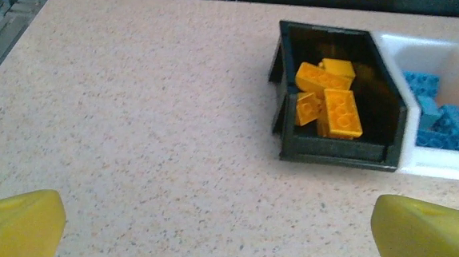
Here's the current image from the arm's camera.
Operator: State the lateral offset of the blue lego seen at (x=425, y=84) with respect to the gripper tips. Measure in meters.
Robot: The lateral shift required before the jaws line up with the blue lego seen at (x=425, y=84) is 0.279 meters to the right.
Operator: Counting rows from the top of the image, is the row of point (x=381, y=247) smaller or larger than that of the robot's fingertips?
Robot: The row number is larger for point (x=381, y=247).
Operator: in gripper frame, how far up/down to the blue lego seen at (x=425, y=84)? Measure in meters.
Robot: The up/down offset of the blue lego seen at (x=425, y=84) from the tool axis, in gripper coordinates, is 0.102 meters down.
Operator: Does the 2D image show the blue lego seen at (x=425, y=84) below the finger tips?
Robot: No.
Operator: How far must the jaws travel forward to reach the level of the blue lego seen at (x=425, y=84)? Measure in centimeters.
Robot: The approach depth from the fingertips to the blue lego seen at (x=425, y=84) is about 31.6 centimeters.
